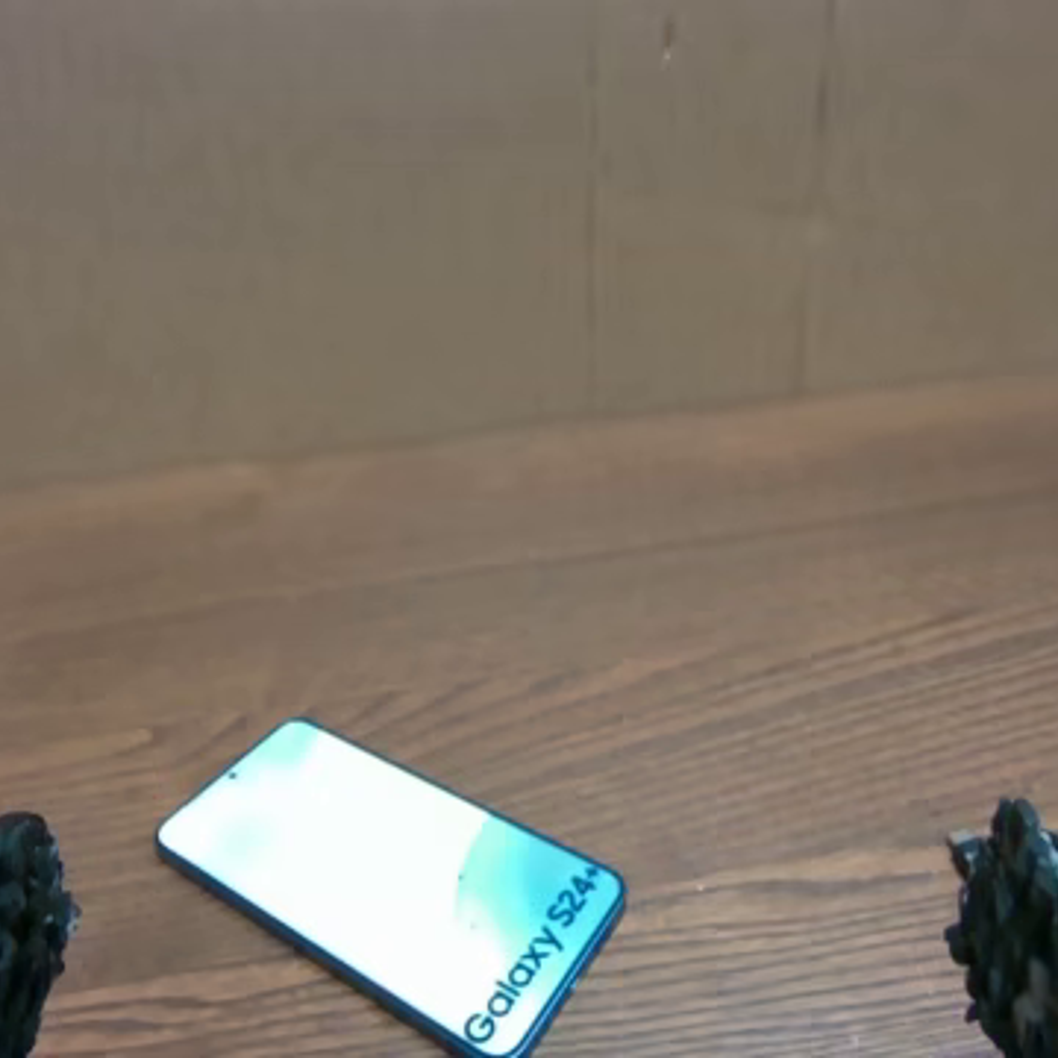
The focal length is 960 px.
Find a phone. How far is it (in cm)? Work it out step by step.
Position in the image: (442, 906)
Opposite edges: (330, 964), (444, 789)
Size in the image = √((444 - 330)² + (964 - 789)²) = 209 px
Physical size ≈ 7.3 cm
Distance = focal length × physical size / size in the image = 960 × 7.3 / 209 = 33.5 cm
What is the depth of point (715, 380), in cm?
65.4
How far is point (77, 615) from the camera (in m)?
0.479
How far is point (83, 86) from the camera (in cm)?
51.3
